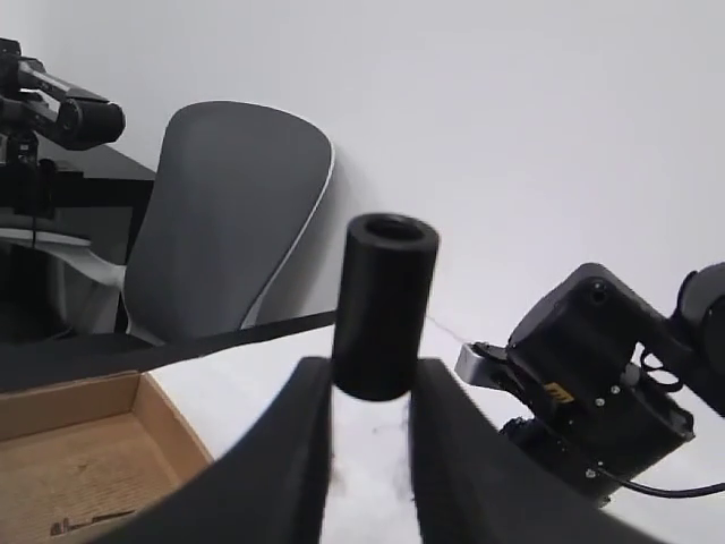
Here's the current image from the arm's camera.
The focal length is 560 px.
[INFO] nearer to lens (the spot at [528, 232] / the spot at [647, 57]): the spot at [647, 57]
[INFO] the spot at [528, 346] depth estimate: 13 inches
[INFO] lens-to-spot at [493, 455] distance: 3 inches
